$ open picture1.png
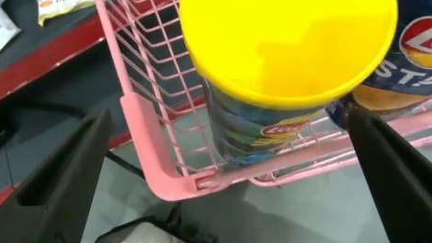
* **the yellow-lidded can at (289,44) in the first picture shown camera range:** 9.8 cm.
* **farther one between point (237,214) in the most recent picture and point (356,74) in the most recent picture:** Point (237,214) in the most recent picture.
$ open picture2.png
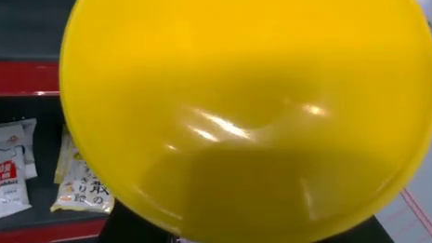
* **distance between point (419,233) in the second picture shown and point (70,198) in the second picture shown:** 142.6 cm.
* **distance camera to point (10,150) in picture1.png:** 94.2 cm.
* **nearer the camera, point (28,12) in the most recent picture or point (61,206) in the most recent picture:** Point (28,12) in the most recent picture.
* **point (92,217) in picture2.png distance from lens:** 62.2 cm.
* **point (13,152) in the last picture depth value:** 63.9 cm.
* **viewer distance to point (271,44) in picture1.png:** 9.9 cm.
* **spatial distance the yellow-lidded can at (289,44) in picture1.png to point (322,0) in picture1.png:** 1.8 cm.
